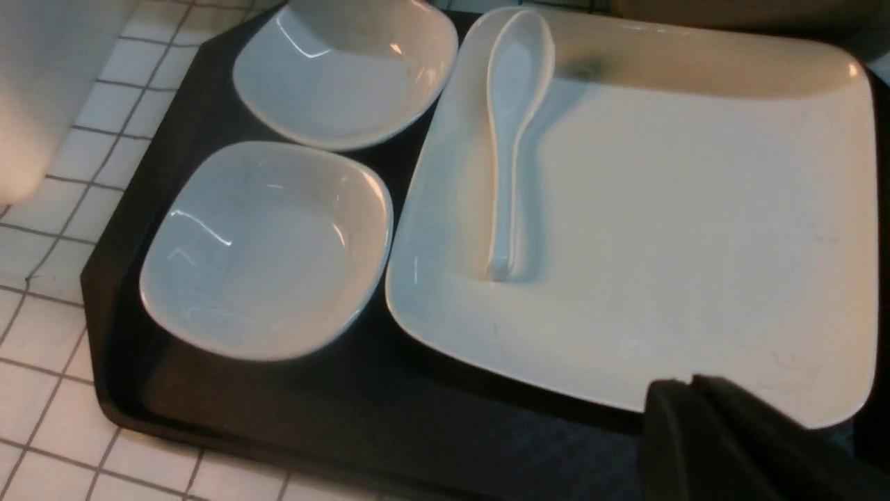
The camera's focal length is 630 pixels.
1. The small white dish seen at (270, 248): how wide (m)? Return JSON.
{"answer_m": 0.124}
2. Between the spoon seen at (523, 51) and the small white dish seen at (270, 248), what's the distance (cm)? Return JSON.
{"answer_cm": 20.0}
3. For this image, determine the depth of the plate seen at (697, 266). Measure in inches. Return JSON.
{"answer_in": 13.4}
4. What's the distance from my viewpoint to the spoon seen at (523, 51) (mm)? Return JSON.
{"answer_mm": 402}
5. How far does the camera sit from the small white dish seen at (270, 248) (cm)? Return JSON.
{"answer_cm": 36.8}
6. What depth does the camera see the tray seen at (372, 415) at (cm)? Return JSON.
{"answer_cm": 32.1}
